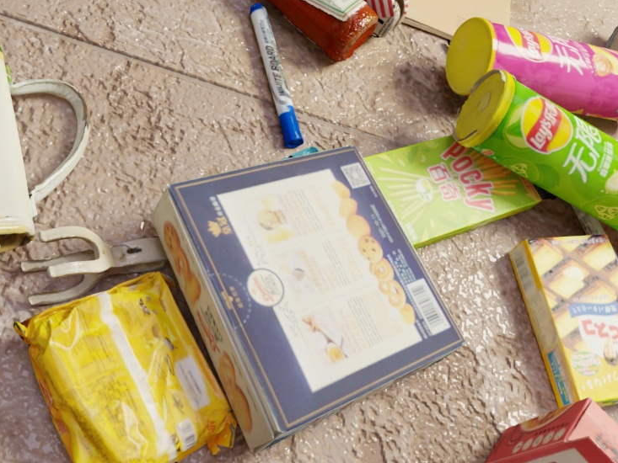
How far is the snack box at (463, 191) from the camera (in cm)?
67.0
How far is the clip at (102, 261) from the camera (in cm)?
54.1
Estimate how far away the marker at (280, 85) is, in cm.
67.9
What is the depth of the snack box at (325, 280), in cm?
56.0
